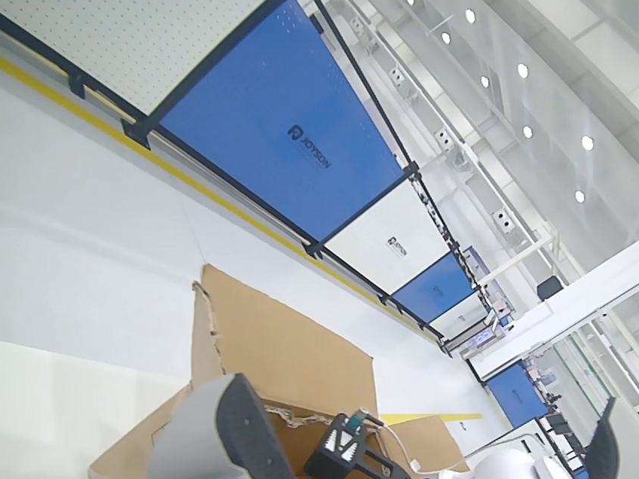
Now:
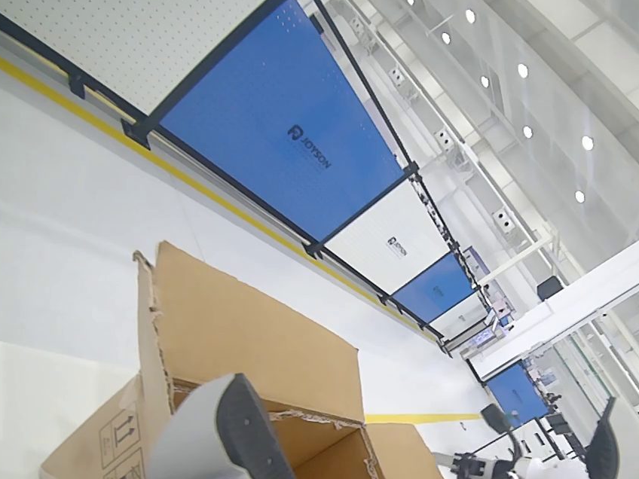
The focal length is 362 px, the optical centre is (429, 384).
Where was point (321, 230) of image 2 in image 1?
[321, 230]
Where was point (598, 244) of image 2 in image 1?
[598, 244]
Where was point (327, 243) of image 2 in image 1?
[327, 243]
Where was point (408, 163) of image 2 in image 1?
[408, 163]
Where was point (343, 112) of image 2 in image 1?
[343, 112]
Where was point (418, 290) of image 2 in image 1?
[418, 290]
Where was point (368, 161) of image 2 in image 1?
[368, 161]
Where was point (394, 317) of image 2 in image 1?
[394, 317]
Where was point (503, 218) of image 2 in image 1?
[503, 218]
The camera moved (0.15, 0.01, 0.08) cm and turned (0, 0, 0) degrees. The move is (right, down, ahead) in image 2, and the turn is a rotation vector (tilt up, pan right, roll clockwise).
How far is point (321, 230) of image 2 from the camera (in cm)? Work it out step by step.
In image 1: (321, 230)
Lens distortion: small
Corrected for the turn = (321, 230) rotated by (0, 0, 0) degrees = (321, 230)
Disparity in x = 321 − 321 = 0 px, too small to triangulate
Depth ≈ 287.1 cm
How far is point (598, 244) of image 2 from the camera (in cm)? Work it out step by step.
In image 1: (598, 244)
Lens distortion: small
Corrected for the turn = (598, 244) rotated by (0, 0, 0) degrees = (598, 244)
Disparity in x = 598 − 598 = 0 px, too small to triangulate
Depth ≈ 650.1 cm
